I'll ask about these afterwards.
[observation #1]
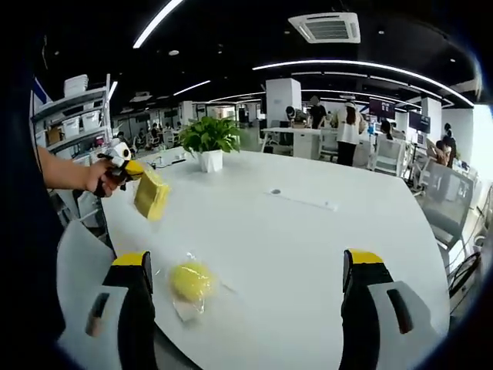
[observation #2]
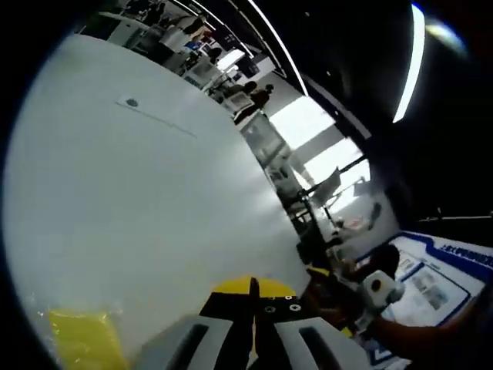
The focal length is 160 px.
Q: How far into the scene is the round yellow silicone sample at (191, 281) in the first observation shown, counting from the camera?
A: Roughly 24.3 cm from the viewpoint.
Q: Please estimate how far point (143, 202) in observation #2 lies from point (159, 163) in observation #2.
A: Straight line: 10.1 cm.
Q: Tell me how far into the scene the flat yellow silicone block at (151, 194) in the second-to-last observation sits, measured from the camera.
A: The flat yellow silicone block at (151, 194) in the second-to-last observation sits about 27.0 cm away.
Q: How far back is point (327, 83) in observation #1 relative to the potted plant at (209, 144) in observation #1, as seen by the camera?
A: Point (327, 83) in observation #1 sits 408.8 cm further back.
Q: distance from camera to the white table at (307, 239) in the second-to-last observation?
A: Close to 39.0 cm.
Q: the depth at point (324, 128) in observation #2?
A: About 426.1 cm.
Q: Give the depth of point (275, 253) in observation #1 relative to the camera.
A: Somewhere near 35.6 cm.
